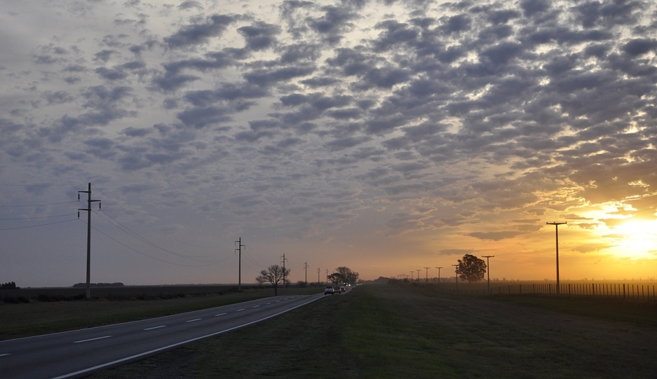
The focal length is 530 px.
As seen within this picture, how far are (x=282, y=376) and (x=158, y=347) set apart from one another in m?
6.14

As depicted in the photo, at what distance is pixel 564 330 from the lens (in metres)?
33.4

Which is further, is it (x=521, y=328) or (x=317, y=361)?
(x=521, y=328)

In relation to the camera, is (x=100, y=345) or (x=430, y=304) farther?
(x=430, y=304)

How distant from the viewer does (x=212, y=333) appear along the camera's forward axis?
74.5ft

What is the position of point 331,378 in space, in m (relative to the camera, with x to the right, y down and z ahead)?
(0.07, 4.51, 12.68)

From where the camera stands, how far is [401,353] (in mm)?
18781

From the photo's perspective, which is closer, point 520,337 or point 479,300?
point 520,337

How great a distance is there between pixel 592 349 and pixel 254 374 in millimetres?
18457

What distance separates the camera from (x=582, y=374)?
18.2 meters

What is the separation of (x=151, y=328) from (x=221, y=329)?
10.3 ft

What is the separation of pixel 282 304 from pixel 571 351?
34.1 m

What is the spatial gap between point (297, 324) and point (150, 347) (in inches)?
541

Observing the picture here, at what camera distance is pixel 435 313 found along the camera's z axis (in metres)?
45.8

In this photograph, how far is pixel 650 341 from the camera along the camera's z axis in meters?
28.6

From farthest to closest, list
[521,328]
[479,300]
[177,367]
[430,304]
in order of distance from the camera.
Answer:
[479,300] > [430,304] > [521,328] > [177,367]

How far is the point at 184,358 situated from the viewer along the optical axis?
1541cm

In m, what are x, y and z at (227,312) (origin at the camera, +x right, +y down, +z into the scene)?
(-7.56, 9.21, 39.72)

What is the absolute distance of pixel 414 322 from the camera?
35.7 metres

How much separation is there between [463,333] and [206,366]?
769 inches

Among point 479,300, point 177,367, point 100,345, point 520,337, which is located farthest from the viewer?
point 479,300

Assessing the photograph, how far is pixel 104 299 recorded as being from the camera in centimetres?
6850

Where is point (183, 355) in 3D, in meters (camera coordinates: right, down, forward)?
(-4.35, 4.99, 15.92)
